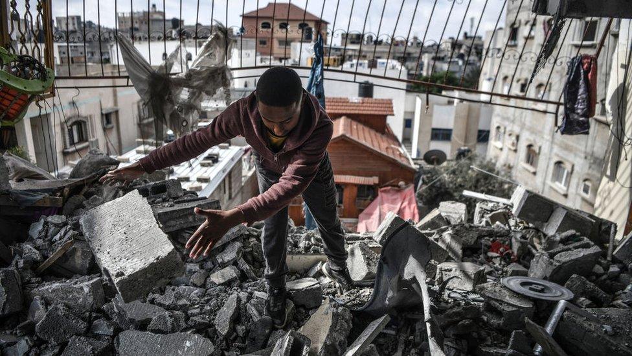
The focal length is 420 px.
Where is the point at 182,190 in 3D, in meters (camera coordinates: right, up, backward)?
(-1.29, -0.12, -4.02)

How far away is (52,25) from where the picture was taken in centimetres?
438

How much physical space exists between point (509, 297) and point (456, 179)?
1356cm

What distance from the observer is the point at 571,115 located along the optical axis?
693cm

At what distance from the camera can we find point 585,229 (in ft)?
15.3

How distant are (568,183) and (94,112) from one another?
16.4m

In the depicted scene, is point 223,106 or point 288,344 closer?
point 288,344

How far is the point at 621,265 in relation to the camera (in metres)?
4.10

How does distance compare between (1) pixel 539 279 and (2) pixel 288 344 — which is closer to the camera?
(2) pixel 288 344

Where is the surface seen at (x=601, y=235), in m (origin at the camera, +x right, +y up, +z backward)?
(3.19, -0.64, -4.65)

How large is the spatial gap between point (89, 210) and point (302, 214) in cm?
999

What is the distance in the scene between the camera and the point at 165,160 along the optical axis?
9.34 ft

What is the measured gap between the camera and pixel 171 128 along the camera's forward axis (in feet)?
17.6

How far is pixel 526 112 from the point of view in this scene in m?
16.7

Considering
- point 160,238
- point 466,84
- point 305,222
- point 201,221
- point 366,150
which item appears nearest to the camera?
point 160,238

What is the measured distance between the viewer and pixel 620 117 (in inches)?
266

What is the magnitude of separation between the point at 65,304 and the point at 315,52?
4.43 metres

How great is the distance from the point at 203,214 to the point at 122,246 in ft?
3.56

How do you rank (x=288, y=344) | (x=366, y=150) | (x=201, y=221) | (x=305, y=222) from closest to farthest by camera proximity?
(x=288, y=344) → (x=201, y=221) → (x=305, y=222) → (x=366, y=150)

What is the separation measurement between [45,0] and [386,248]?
4.08 meters

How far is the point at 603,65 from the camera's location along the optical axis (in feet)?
37.0

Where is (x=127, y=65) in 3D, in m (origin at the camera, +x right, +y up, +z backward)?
(-2.24, 1.34, -4.96)

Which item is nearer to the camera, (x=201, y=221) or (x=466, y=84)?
(x=201, y=221)
